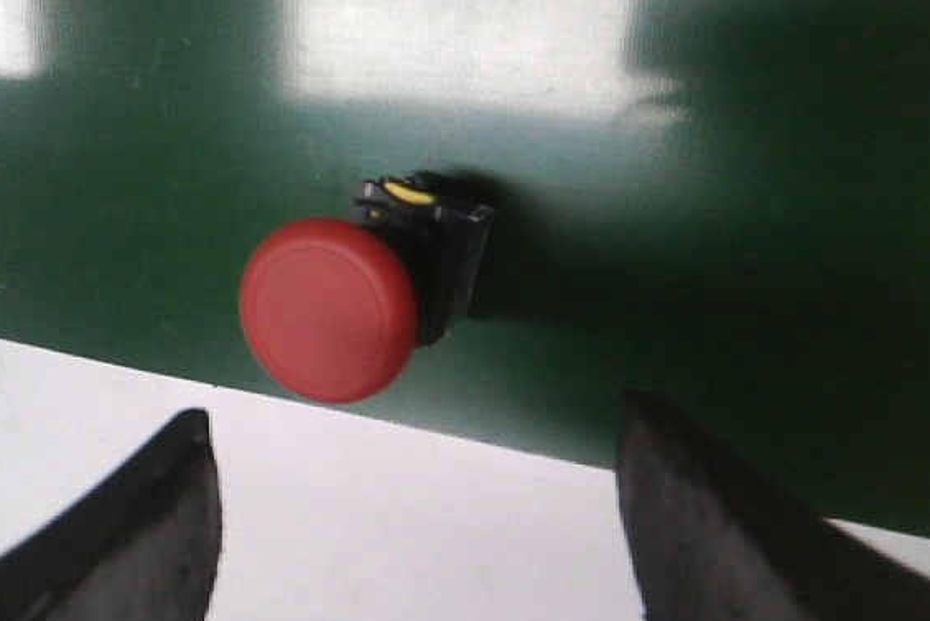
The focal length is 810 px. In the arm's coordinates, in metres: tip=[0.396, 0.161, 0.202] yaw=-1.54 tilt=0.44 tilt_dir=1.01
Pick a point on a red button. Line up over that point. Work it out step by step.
Red button: pixel (328, 310)
Where the gripper would land: (574, 313)
Error right in the image: about -0.040 m
Error up in the image: about 0.012 m
Image right, in the arm's axes = (cos(yaw), sin(yaw)) = (cos(-1.54), sin(-1.54)) = (0.031, -1.000)
Image up, in the arm's axes = (-sin(yaw), cos(yaw)) = (1.000, 0.031)
Move = error right * image right + error up * image up = -0.040 * (0.031, -1.000) + 0.012 * (1.000, 0.031) = (0.011, 0.040) m
New position = tip + move = (0.396, 0.161) + (0.011, 0.040) = (0.407, 0.201) m
Distance to move = sqrt(0.011^2 + 0.040^2) = 0.041 m
Lined up to begin with (within 0.02 m)? 0.041 >= 0.02, so no
